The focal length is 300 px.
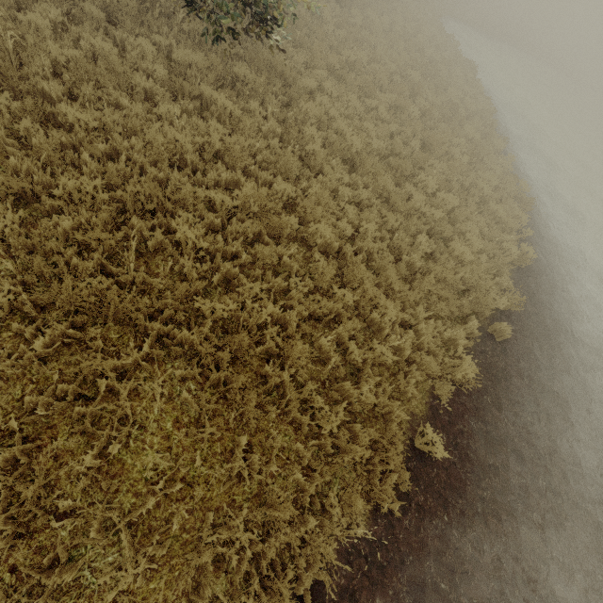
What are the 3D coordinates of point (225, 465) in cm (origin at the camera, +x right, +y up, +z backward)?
(-98, -212, -389)

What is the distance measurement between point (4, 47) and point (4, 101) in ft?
4.46

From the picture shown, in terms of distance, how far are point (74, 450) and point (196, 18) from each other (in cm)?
949

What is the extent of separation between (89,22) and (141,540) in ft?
31.5

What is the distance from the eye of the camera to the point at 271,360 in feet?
14.8

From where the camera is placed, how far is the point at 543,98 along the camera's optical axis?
103 ft

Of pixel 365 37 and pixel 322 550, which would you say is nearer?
pixel 322 550

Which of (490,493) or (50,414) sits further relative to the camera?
(490,493)

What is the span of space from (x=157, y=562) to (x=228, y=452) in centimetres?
124

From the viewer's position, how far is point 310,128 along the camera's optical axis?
24.4 feet

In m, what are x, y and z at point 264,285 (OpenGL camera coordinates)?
(-0.60, 0.25, -4.86)

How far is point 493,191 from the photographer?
1160 centimetres

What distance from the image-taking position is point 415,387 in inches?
229

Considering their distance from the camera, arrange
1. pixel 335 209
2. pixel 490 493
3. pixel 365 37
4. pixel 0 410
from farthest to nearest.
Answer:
pixel 365 37 > pixel 335 209 > pixel 490 493 > pixel 0 410

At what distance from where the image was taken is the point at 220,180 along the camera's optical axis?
5949mm

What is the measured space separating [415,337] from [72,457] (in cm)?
587

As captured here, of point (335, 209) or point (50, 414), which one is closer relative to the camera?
point (50, 414)

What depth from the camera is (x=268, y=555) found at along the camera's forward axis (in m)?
3.43

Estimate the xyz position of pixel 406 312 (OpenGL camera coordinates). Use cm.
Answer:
(225, -23, -645)

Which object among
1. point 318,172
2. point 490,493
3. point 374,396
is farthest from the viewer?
point 318,172

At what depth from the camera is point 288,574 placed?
3.17 metres
